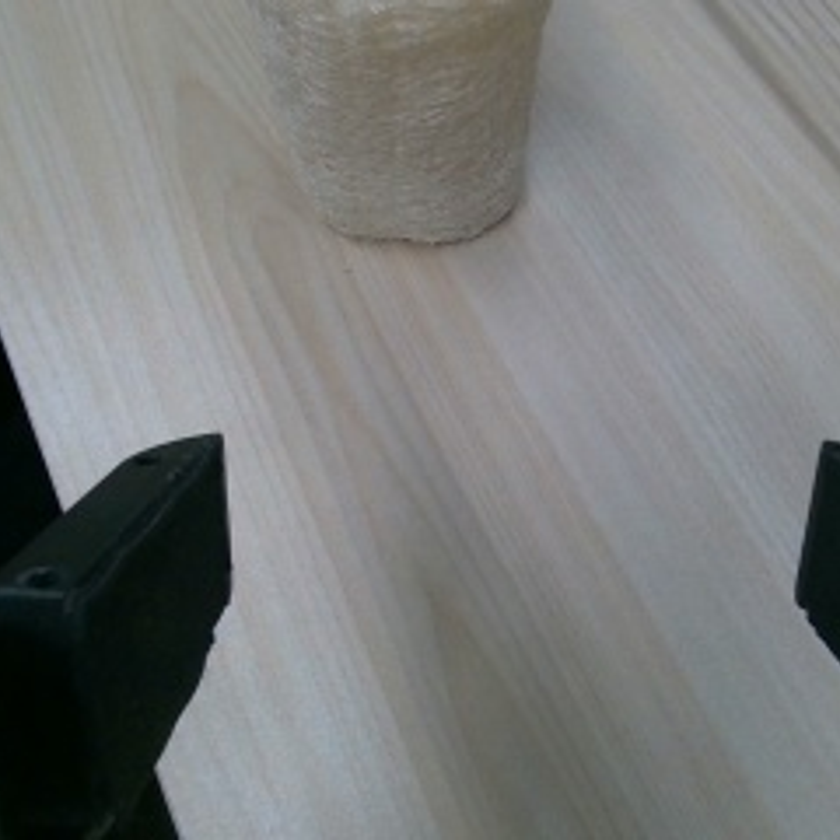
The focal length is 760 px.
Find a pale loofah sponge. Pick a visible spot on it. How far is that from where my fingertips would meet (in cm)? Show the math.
Where the fingertips would meet: at (499, 463), depth ≈ 11.2 cm
Pale loofah sponge: at (400, 75), depth ≈ 13.8 cm
Ahead = object depth − fingertip depth = 13.8 − 11.2 = 2.6 cm
Right of the fingertips ≈ -1.6 cm
Down from the fingertips ≈ -6.9 cm
Total distance = √(ahead² + right² + down²) = √(2.6² + (-1.6)² + (-6.9)²) = 7.5 cm
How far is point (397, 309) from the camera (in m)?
0.185
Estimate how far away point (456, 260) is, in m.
0.188
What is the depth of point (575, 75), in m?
0.202
